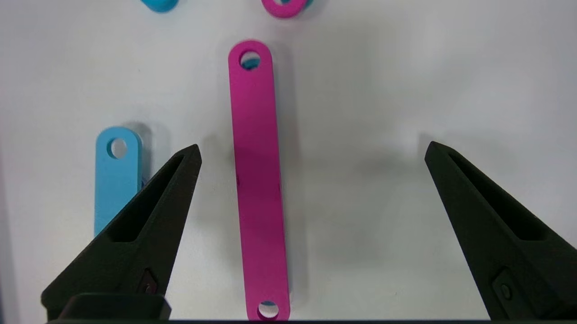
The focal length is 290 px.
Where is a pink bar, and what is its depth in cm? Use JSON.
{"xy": [258, 180], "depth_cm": 12.7}
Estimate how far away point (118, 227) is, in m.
0.083
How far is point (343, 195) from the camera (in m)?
0.138
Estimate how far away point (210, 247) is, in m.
0.141
